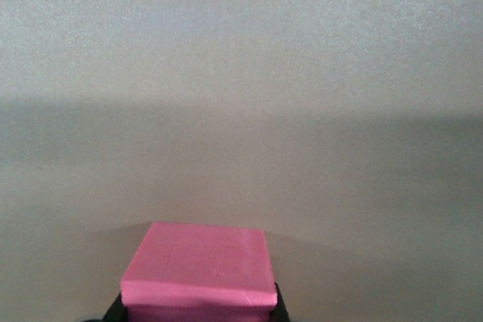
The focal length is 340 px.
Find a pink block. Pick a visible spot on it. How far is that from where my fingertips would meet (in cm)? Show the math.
Where the fingertips would meet: at (202, 308), depth ≈ 16.4 cm
Pink block: at (198, 290), depth ≈ 12.7 cm
Ahead = object depth - fingertip depth = 12.7 - 16.4 = -3.7 cm
Right of the fingertips ≈ 0.1 cm
Down from the fingertips ≈ -2.1 cm
Distance = sqrt(ahead^2 + right^2 + down^2) = sqrt((-3.7)^2 + 0.1^2 + (-2.1)^2) = 4.3 cm
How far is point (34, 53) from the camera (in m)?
0.155
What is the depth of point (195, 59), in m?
0.152
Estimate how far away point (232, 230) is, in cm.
17.5
